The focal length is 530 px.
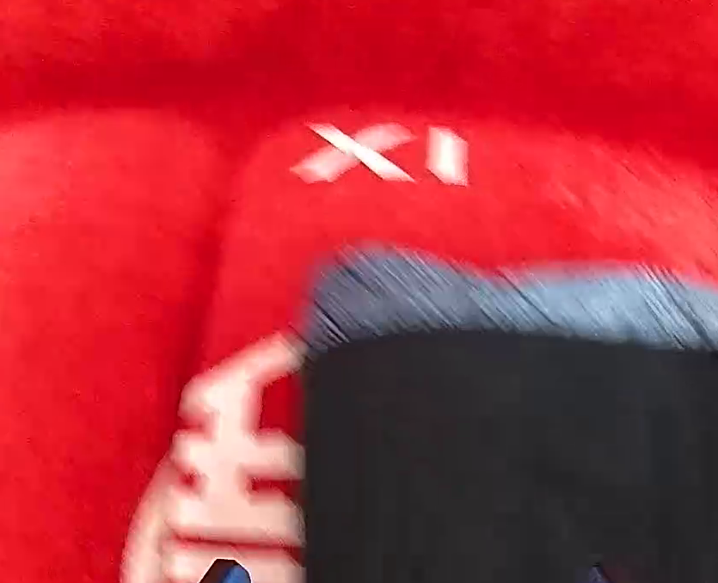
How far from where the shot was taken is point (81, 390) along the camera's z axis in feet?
0.799

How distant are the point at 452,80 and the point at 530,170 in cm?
8.5

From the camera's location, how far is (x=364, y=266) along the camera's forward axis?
20.3cm

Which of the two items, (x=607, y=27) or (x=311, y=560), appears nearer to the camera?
(x=311, y=560)

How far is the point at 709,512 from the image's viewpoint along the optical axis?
0.512ft

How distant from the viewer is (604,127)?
0.373 metres

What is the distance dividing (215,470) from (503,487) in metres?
0.142

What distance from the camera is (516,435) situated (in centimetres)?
16.4

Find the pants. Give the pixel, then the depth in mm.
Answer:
(549, 527), 151 mm

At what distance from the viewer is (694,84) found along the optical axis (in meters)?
0.324

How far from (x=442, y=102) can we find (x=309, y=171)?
0.362 feet

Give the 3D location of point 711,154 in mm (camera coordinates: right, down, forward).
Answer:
(290, -137, 375)

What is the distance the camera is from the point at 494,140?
1.194 ft

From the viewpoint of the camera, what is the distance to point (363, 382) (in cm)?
17.3

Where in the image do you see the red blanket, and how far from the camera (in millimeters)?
(84, 252), 288 millimeters

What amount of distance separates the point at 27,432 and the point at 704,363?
315 mm

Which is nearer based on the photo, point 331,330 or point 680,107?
point 331,330

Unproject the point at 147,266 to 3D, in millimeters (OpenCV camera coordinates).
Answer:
(-123, -19, 295)
